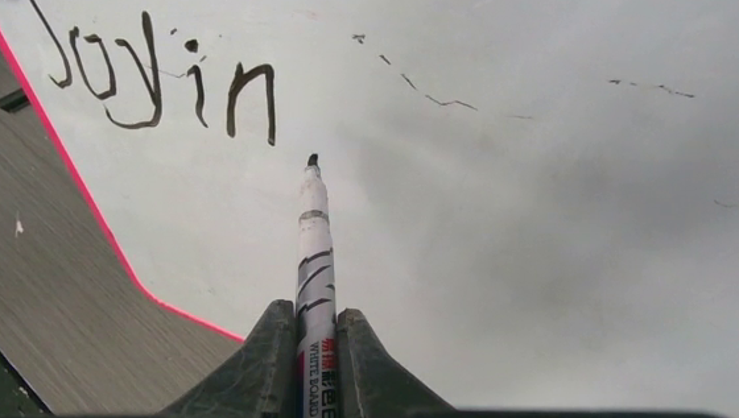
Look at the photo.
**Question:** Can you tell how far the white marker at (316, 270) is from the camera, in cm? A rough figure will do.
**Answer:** That's 14 cm.

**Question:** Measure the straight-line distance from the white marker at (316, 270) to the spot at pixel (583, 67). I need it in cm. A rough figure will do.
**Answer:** approx 9 cm

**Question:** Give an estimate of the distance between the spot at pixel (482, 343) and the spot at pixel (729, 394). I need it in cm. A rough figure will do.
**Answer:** It's about 10 cm.

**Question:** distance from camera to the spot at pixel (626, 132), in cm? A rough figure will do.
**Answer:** It's about 17 cm away.

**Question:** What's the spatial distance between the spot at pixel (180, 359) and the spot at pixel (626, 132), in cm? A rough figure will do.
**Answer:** About 37 cm, straight-line.

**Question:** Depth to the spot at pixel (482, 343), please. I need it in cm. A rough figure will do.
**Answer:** Roughly 26 cm.

